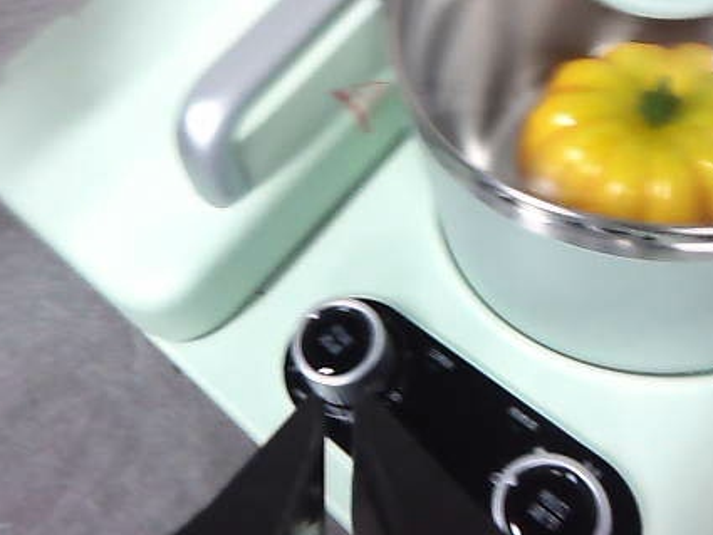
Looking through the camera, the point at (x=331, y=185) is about 30cm away.
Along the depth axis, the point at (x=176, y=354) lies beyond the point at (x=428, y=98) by 6cm.
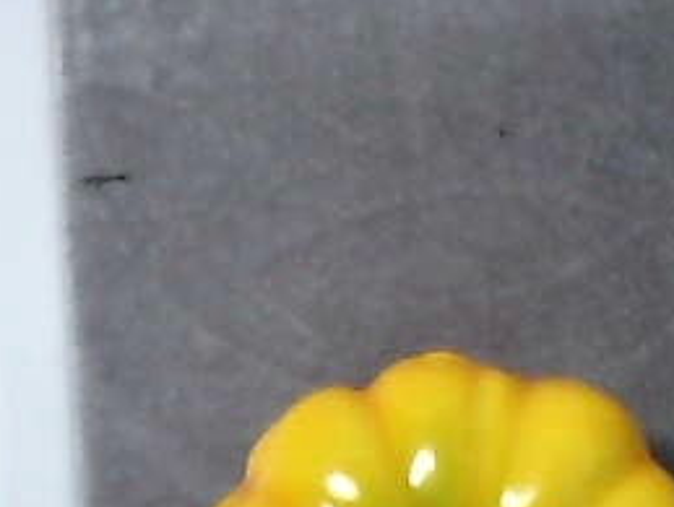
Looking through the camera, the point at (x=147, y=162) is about 24cm away.
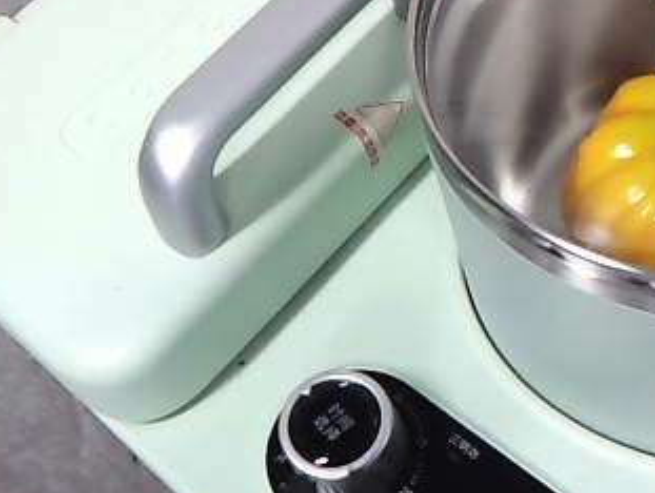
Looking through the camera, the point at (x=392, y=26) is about 31cm away.
